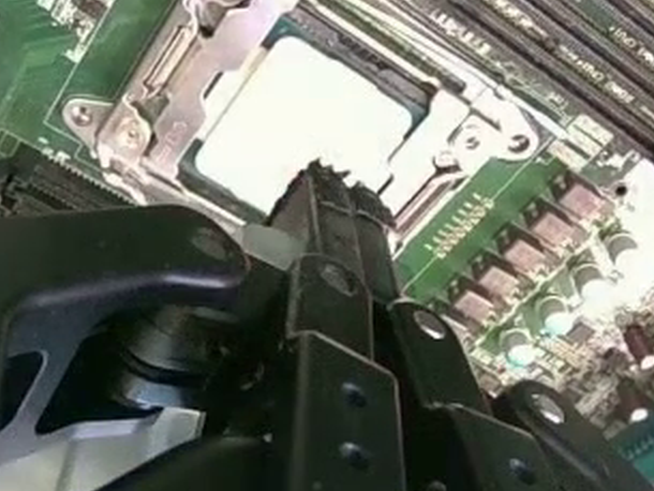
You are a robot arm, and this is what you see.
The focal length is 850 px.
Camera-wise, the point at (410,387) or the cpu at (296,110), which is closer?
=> Closer: the point at (410,387)
